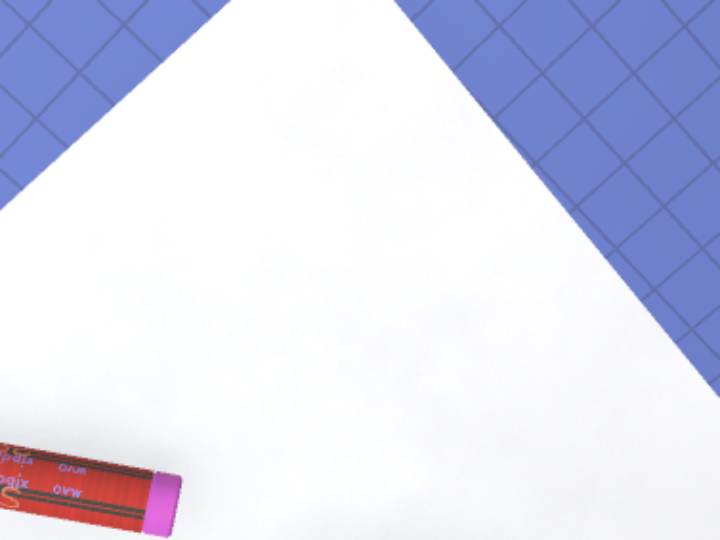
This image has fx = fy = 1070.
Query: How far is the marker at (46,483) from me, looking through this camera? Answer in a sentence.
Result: The depth of the marker at (46,483) is 12.1 inches.
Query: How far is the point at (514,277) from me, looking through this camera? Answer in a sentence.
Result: The depth of the point at (514,277) is 12.5 inches.
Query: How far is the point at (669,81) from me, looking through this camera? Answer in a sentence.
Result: The depth of the point at (669,81) is 11.9 inches.
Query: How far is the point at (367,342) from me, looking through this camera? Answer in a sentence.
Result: The depth of the point at (367,342) is 12.6 inches.
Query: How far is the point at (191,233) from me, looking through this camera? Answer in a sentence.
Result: The depth of the point at (191,233) is 12.0 inches.
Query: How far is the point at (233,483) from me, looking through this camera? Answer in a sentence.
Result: The depth of the point at (233,483) is 13.0 inches.
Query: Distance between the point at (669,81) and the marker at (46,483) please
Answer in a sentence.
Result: The direct distance between the point at (669,81) and the marker at (46,483) works out to 8.3 inches.
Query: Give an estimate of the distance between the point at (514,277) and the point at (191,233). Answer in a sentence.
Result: The Euclidean distance from the point at (514,277) to the point at (191,233) measures 3.7 inches.
